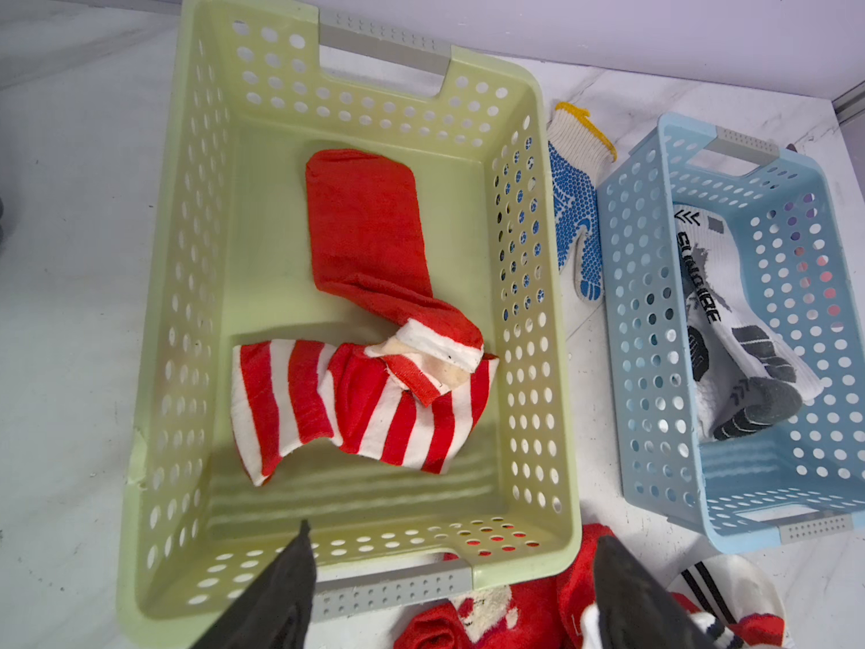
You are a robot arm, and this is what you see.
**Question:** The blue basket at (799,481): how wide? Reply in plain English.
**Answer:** About 0.225 meters.

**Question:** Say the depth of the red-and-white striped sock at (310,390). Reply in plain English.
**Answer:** Estimated at 0.213 meters.

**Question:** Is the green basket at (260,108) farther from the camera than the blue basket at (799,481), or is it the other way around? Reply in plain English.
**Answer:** That's the blue basket.

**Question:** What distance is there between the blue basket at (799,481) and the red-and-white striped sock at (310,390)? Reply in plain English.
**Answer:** 0.442 meters or so.

